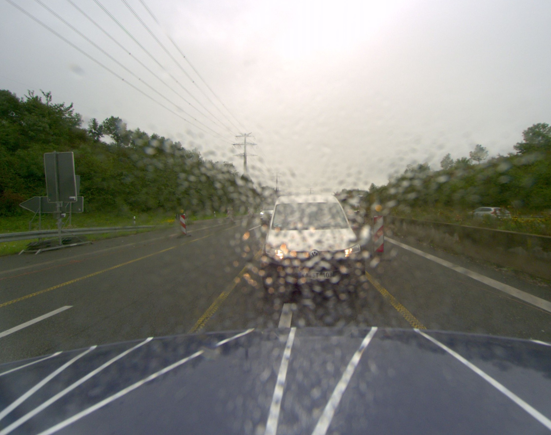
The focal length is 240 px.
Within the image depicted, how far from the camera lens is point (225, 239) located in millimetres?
12553

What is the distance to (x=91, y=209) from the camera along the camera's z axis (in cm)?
2729

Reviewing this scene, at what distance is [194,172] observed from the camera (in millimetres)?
50730

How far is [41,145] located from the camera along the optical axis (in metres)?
30.4

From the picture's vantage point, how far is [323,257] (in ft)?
12.0

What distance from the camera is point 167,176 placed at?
140ft

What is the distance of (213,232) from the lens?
16.3 metres

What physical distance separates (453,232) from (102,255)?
12029 millimetres

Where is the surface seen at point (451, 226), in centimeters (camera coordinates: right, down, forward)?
(635, 33, 811)

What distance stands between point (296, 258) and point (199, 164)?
216 feet

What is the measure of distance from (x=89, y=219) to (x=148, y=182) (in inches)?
367

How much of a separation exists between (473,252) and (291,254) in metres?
5.47

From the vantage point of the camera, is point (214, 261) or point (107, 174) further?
point (107, 174)

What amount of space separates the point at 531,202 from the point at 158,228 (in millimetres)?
54857

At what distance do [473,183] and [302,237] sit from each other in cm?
6265

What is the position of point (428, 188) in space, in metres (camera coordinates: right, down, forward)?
(41.05, -7.78, 60.34)

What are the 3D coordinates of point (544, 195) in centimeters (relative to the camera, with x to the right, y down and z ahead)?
(4407, -362, 3559)

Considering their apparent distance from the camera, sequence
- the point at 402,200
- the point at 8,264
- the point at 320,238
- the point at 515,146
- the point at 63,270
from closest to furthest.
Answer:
1. the point at 320,238
2. the point at 63,270
3. the point at 8,264
4. the point at 515,146
5. the point at 402,200

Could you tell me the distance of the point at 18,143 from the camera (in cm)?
2894

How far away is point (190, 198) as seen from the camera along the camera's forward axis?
130 feet

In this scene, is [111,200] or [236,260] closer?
[236,260]

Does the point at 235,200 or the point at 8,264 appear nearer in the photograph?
the point at 8,264

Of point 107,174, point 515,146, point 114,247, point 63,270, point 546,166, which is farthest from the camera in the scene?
point 515,146
